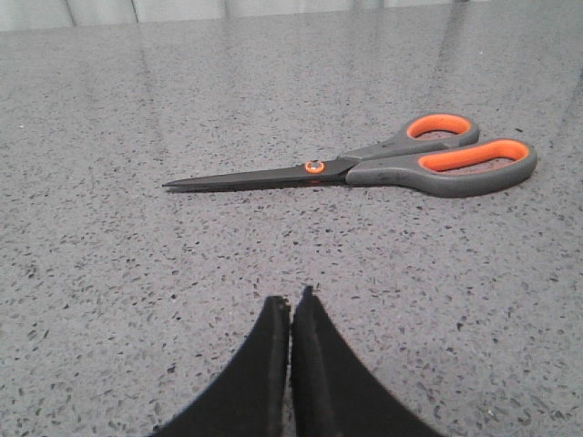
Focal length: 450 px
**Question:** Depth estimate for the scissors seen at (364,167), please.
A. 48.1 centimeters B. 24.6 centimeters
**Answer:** B. 24.6 centimeters

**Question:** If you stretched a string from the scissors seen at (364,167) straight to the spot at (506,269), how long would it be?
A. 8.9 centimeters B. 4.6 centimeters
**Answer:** A. 8.9 centimeters

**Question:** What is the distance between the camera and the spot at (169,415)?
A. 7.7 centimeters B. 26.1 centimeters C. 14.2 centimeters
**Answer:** C. 14.2 centimeters

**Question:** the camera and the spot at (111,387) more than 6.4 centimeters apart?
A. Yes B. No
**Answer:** A. Yes

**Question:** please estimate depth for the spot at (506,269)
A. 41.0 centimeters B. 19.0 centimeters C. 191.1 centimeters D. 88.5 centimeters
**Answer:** B. 19.0 centimeters

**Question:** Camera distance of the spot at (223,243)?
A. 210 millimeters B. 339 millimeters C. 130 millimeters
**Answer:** A. 210 millimeters

